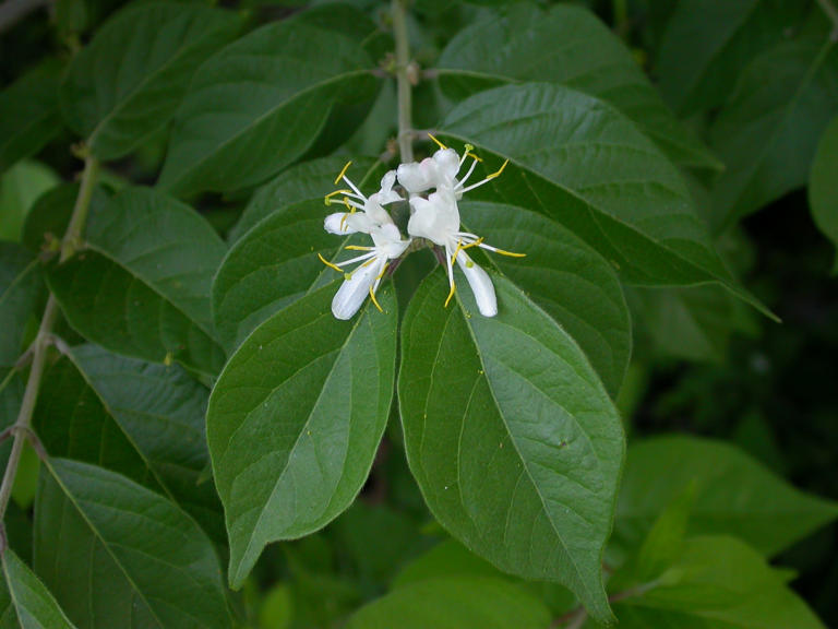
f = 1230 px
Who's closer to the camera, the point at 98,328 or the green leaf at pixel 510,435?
the green leaf at pixel 510,435

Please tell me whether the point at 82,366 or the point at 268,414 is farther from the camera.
the point at 82,366

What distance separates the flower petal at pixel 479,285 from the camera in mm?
216 millimeters

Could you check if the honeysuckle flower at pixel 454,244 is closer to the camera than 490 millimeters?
yes

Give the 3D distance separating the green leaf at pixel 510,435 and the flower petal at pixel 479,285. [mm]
27 millimeters

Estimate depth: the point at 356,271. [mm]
220 millimeters

